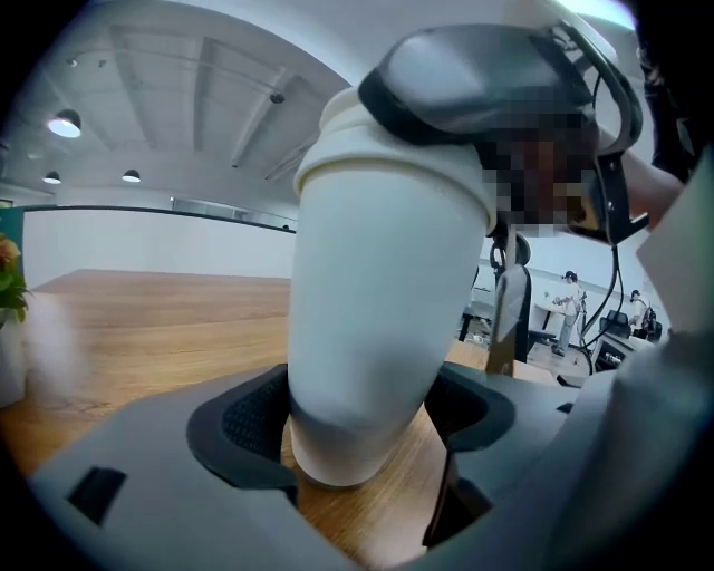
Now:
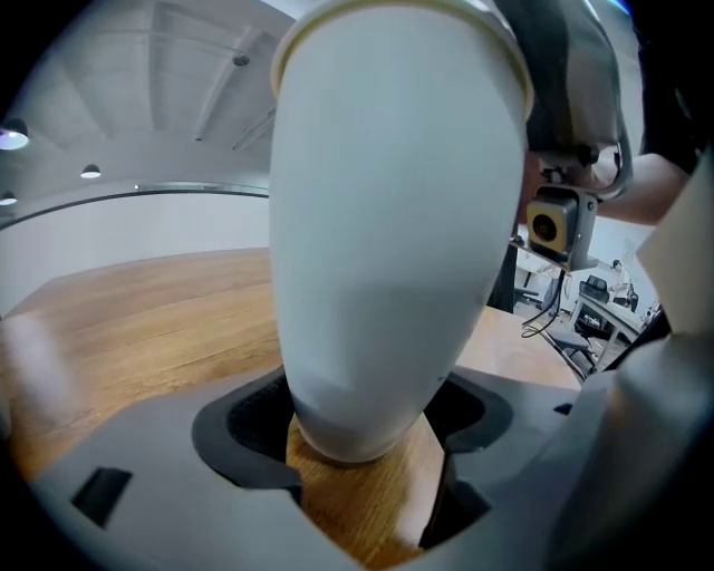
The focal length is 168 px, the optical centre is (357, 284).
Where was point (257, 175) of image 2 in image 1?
[286, 206]
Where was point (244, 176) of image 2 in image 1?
[274, 206]
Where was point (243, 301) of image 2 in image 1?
[259, 332]
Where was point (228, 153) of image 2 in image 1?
[261, 183]
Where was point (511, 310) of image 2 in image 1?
[527, 355]
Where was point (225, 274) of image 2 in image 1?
[246, 302]
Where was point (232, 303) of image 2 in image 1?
[249, 333]
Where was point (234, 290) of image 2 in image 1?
[253, 320]
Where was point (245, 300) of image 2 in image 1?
[262, 331]
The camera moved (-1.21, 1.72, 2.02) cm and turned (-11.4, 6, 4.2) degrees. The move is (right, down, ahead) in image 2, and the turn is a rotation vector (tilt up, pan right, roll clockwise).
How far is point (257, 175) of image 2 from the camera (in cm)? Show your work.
Match in image 1: (286, 206)
Lens distortion: too large to triangulate
Estimated depth ≈ 440.1 cm
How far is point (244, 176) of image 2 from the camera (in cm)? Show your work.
Match in image 1: (274, 206)
Lens distortion: too large to triangulate
Estimated depth ≈ 414.2 cm
